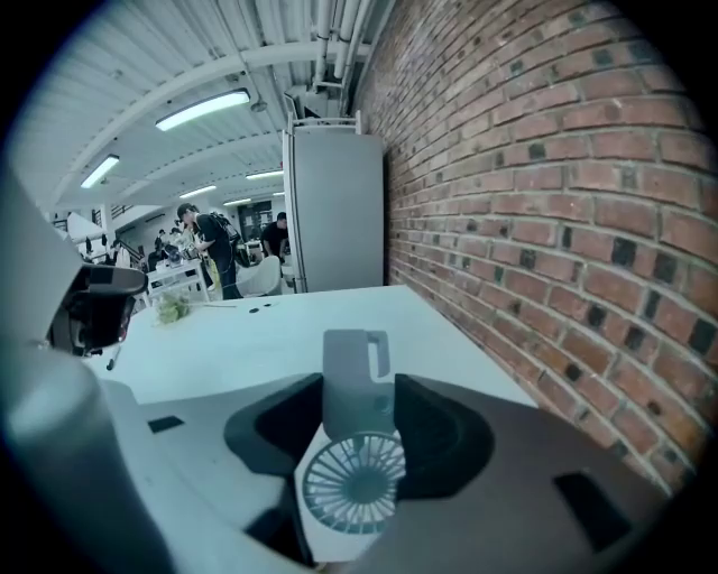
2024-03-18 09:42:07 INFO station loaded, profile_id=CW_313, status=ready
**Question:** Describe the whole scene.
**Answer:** A gripper with dark fingers is over a white table beside a brick wall, with a flat grey object between its fingers. Behind the table is a large room where people are standing or sitting near tables. Long bright lights hang from the pale ceiling.

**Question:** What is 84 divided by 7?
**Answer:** 12

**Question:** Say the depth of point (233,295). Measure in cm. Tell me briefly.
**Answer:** Around 113.6 cm.

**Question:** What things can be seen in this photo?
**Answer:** A gripper, a flat grey object, a round slotted part, a white table, a brick wall, a tall grey cabinet, people, a white chair and ceiling lights.

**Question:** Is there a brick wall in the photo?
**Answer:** Yes, there is.

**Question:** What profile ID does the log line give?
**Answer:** CW_313

